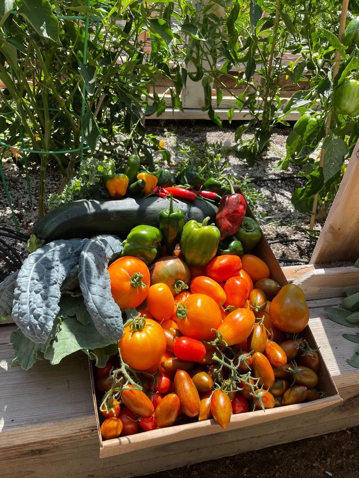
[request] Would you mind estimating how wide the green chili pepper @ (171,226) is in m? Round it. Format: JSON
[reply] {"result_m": 0.04}
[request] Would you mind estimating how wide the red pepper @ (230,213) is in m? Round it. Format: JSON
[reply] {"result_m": 0.05}
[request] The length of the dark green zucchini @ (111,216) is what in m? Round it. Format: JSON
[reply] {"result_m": 0.32}
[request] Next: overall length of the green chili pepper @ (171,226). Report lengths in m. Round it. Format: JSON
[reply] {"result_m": 0.11}
